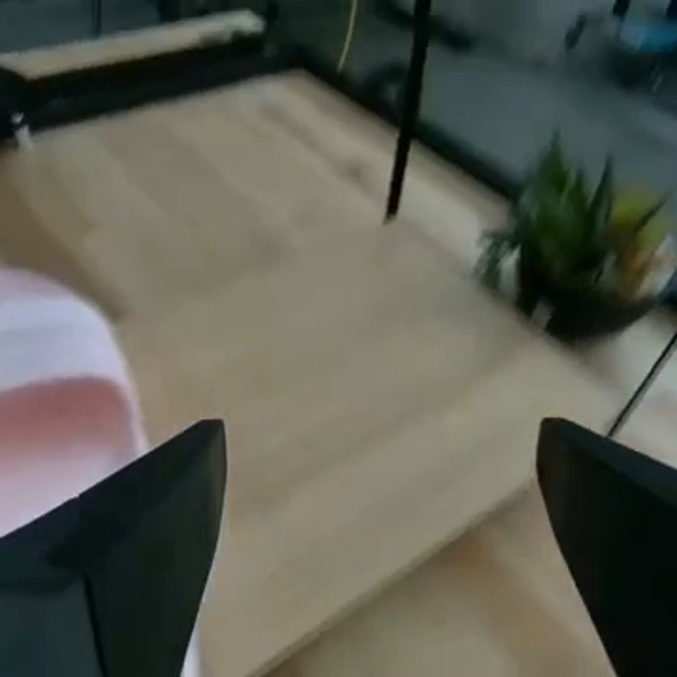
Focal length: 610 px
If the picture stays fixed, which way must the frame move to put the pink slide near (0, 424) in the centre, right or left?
Left
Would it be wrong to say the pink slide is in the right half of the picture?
Yes
